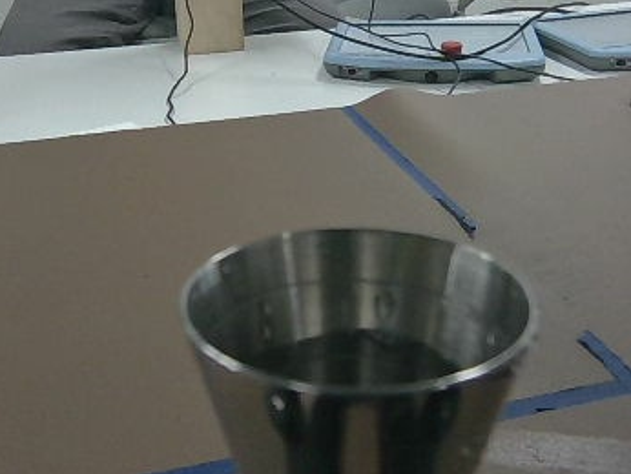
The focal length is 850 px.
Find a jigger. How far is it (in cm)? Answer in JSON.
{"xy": [358, 350], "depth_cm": 14.1}
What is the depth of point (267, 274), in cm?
13.6
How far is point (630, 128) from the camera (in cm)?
66.7
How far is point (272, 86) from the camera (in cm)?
113.7
